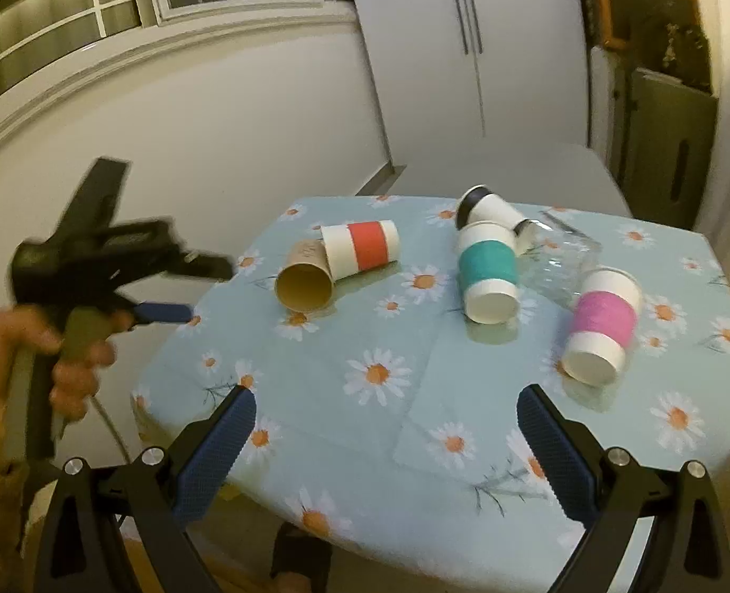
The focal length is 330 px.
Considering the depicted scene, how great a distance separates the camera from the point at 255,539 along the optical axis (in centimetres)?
54.4

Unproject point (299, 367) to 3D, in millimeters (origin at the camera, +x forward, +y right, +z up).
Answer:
(336, -70, -75)

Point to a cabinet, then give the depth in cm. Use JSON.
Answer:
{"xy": [467, 55], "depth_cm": 106.6}

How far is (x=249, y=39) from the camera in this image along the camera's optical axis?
717 mm

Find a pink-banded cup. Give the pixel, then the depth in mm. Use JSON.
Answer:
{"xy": [602, 327], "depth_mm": 211}

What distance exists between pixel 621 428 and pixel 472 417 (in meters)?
0.14

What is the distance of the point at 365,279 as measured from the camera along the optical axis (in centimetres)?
41.4

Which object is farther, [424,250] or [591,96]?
[591,96]

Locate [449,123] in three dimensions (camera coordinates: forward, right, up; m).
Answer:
(1.347, 0.389, 0.822)

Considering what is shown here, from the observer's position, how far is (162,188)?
63.8 cm

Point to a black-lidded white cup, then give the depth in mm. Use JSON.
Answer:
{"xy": [488, 211], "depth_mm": 362}

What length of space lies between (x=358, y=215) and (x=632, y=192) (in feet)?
3.06

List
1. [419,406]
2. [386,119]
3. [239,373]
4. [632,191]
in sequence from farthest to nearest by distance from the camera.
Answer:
[386,119]
[632,191]
[239,373]
[419,406]

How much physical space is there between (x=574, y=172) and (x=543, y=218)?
0.42m

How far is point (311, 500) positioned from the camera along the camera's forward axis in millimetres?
227

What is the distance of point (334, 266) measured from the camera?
384 millimetres

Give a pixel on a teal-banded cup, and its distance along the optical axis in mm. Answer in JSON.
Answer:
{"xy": [488, 274], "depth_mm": 290}

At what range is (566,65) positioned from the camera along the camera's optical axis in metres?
0.89

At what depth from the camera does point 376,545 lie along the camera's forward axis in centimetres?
19.0

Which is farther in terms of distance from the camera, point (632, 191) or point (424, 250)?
point (632, 191)

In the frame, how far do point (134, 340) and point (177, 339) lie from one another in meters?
0.33

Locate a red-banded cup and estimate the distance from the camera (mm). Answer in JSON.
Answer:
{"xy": [361, 248], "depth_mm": 387}

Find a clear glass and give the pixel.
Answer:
(562, 261)
